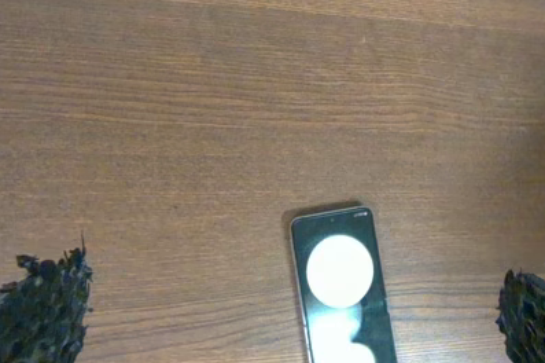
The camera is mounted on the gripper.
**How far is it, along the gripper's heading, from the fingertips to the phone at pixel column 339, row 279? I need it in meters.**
0.205 m.

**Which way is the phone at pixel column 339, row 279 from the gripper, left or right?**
It's right for the phone at pixel column 339, row 279.

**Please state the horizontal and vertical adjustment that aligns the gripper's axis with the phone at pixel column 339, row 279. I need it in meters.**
Shift 0.031 m right and 0.194 m down.

